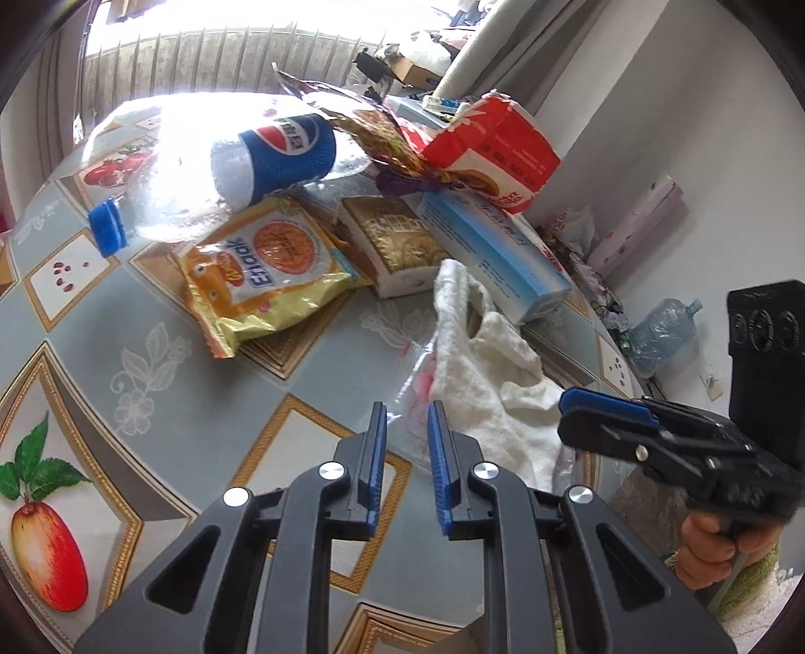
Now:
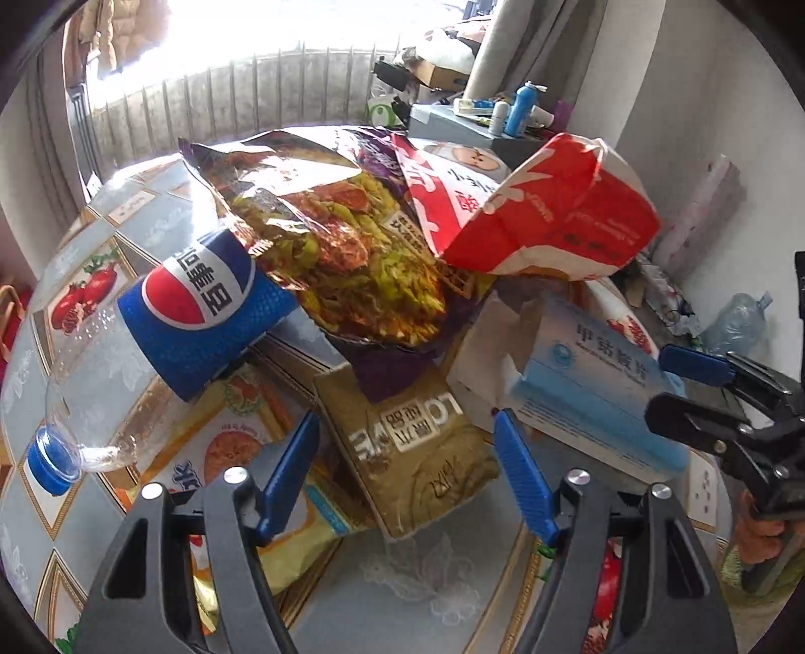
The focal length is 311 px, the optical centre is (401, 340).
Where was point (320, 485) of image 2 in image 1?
[341, 250]
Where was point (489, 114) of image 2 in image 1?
[453, 113]
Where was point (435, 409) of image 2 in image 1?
[413, 222]
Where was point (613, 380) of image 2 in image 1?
[525, 245]
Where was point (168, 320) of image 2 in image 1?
[270, 144]
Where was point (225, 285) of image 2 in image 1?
[301, 137]
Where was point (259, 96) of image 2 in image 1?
[241, 67]
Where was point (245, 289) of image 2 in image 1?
[312, 142]
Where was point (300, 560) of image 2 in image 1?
[322, 294]
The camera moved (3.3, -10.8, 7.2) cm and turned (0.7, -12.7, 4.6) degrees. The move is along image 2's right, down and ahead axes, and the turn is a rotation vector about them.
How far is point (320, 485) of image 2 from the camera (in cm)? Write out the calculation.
Match in image 1: (341, 250)
Lens distortion: too large to triangulate
Depth by eye: about 11.2 cm
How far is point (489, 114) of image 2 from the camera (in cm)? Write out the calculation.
Match in image 1: (453, 113)
Lens distortion: too large to triangulate
Depth by eye: about 74.8 cm
